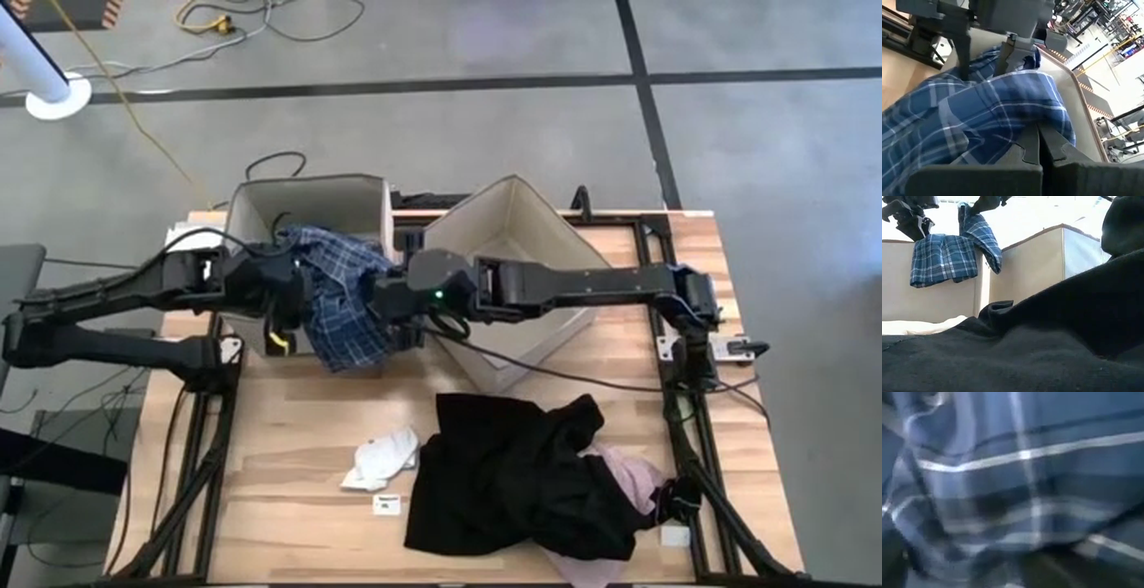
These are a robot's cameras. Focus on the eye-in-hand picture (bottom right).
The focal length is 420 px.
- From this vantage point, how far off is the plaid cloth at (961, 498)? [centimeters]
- The plaid cloth at (961, 498) sits about 9 centimeters away.
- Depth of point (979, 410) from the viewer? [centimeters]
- Maybe 9 centimeters.
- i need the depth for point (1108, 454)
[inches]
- That's 4 inches.
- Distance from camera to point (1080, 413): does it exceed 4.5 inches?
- no
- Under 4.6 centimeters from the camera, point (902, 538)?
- no
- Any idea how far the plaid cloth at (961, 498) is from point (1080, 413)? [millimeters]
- Around 31 millimeters, point to point.
